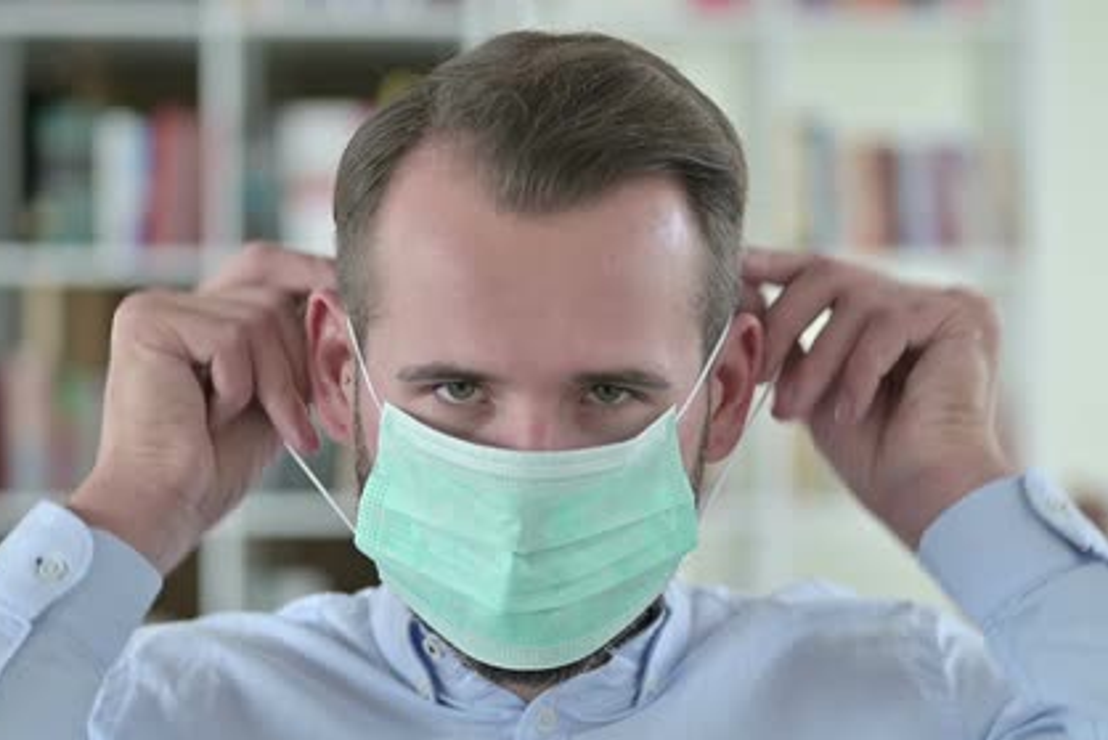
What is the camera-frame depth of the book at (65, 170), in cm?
393.9
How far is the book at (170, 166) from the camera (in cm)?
394.1
